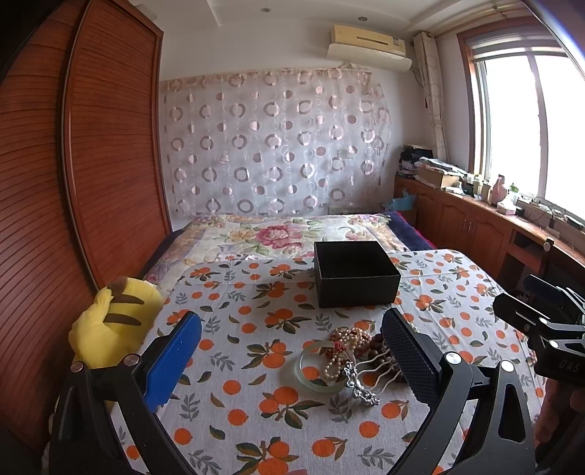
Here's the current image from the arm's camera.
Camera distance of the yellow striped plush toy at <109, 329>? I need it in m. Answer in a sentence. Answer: The yellow striped plush toy at <109, 329> has a depth from the camera of 0.34 metres.
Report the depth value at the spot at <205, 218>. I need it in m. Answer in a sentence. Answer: The spot at <205, 218> appears at a camera distance of 1.45 metres.
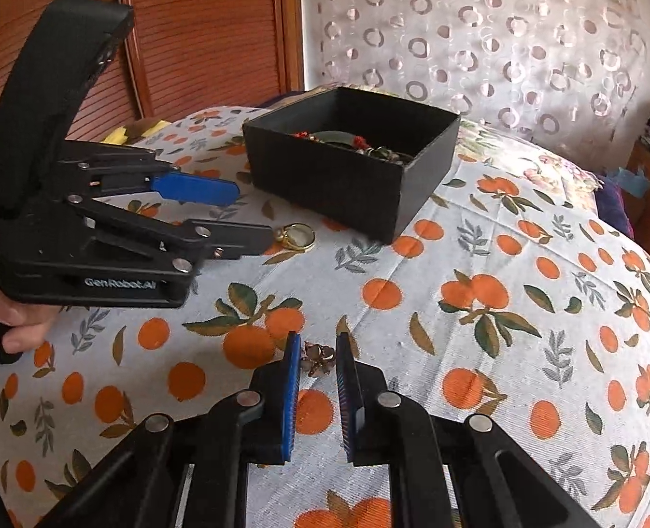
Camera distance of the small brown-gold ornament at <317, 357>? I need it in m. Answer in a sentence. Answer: The small brown-gold ornament at <317, 357> has a depth from the camera of 0.13 metres.
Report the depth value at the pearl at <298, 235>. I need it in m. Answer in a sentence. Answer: The pearl at <298, 235> appears at a camera distance of 0.19 metres.
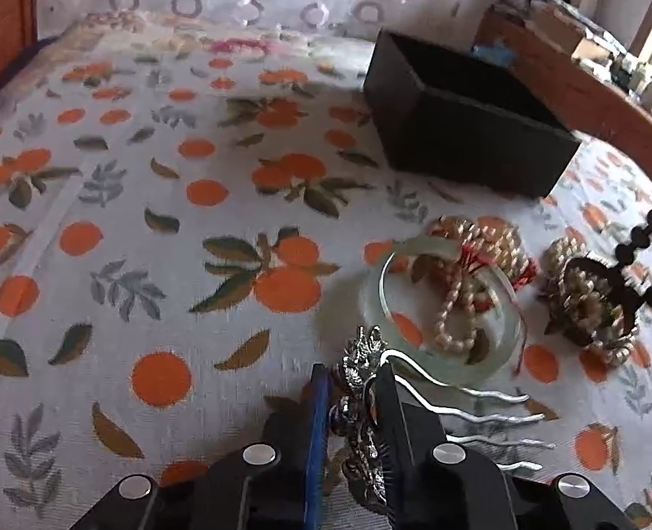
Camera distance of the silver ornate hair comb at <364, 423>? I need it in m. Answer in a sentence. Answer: The silver ornate hair comb at <364, 423> has a depth from the camera of 0.11 metres.
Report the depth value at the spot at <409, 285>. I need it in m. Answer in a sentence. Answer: The spot at <409, 285> appears at a camera distance of 0.18 metres.
